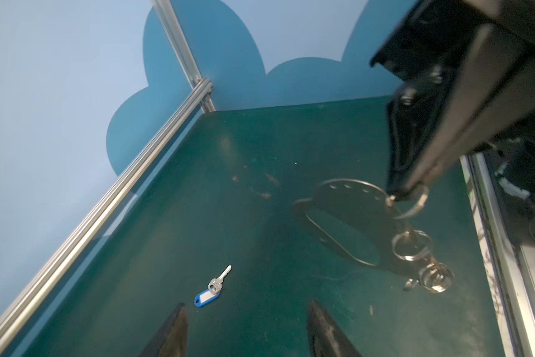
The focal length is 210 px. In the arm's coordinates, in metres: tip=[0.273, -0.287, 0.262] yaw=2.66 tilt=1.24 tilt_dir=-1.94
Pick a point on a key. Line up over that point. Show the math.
Key: pixel (212, 289)
Spot straight below the gripper: below the picture
Offset right in the picture ≈ -0.132 m
Offset up in the picture ≈ 0.109 m
Picture right, in the arm's axes = (cos(yaw), sin(yaw)) = (cos(2.66), sin(2.66)) = (-0.886, 0.463)
Picture up, in the arm's axes = (-sin(yaw), cos(yaw)) = (-0.463, -0.886)
Move = offset right × picture right + offset up × picture up = -0.132 × (-0.886, 0.463) + 0.109 × (-0.463, -0.886) = (0.066, -0.158) m
New position = tip + move = (0.273, -0.287) + (0.066, -0.158) = (0.339, -0.445) m
Distance to move = √(0.066² + (-0.158)²) = 0.171 m
Lined up already (within 0.02 m)? 0.171 ≥ 0.02, so no
